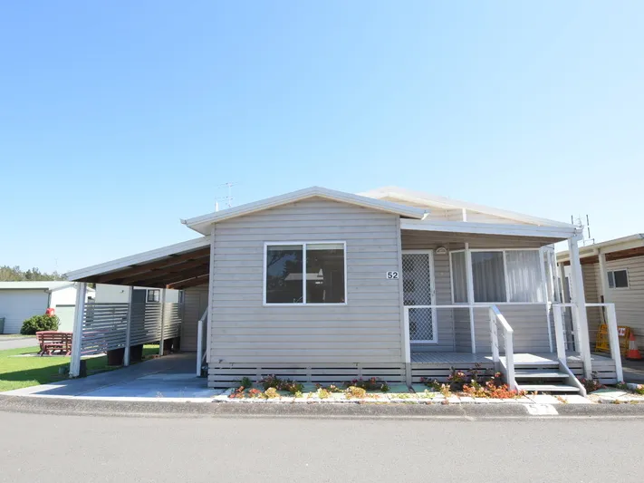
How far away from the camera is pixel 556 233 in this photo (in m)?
7.64

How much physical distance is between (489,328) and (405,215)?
137 inches

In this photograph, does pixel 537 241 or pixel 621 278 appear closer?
pixel 537 241

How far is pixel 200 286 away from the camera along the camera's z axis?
1528 centimetres

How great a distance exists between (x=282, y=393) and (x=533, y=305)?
19.4 ft

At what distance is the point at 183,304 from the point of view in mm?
15414

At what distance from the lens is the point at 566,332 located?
377 inches

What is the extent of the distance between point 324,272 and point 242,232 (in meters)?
1.87

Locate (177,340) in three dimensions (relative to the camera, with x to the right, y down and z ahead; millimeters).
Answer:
(-5579, 3825, 15297)

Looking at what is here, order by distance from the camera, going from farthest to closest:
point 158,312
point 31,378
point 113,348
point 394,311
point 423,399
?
point 158,312 → point 113,348 → point 31,378 → point 394,311 → point 423,399

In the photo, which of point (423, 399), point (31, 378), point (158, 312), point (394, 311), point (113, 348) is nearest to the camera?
point (423, 399)

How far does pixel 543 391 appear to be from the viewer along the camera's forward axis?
22.6 feet

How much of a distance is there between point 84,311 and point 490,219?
434 inches

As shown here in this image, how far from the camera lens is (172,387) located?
7957mm

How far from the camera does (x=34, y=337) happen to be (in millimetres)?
22328

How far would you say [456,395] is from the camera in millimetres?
6750

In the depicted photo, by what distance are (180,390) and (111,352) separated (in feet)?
15.8

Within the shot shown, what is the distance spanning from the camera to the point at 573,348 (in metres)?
9.51

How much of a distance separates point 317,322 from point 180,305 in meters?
9.50

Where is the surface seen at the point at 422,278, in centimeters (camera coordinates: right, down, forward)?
(245, 90, 962)

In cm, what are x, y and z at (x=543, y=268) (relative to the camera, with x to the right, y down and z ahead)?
(503, 62, 898)

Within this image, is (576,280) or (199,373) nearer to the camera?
(576,280)

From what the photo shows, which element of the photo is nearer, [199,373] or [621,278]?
[199,373]
